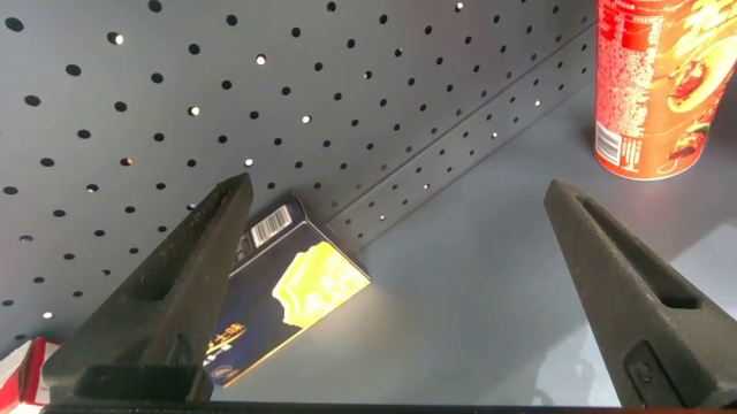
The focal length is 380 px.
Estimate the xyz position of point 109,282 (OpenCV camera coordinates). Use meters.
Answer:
(-0.186, 0.051, 0.269)

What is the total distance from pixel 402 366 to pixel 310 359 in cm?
8.2

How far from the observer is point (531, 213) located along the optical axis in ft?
0.982

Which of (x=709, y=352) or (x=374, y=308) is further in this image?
(x=374, y=308)

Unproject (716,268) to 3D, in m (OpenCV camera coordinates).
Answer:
(0.215, 0.035, 0.229)

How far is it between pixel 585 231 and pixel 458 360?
184 mm

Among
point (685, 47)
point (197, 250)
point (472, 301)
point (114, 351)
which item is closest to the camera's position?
point (114, 351)

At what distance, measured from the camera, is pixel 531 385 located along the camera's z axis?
234 mm

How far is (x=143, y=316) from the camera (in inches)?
2.92

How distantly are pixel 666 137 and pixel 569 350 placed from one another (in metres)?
0.153

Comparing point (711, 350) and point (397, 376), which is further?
point (397, 376)

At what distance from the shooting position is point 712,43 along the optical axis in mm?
201

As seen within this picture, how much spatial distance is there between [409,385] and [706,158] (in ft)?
0.870

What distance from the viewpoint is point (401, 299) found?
30.8 cm

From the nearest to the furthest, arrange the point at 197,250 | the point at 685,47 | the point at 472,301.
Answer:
1. the point at 197,250
2. the point at 685,47
3. the point at 472,301

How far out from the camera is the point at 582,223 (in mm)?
107

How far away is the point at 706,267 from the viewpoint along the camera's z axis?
0.759 feet

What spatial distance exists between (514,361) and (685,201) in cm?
16.1

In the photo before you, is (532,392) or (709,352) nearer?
(709,352)

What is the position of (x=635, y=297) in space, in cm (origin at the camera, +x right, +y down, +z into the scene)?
(6.0, 1.9, 8.3)

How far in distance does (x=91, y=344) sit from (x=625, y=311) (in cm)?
11.2

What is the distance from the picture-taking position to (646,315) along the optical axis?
0.261 feet

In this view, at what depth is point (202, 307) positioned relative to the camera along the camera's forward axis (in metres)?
0.092
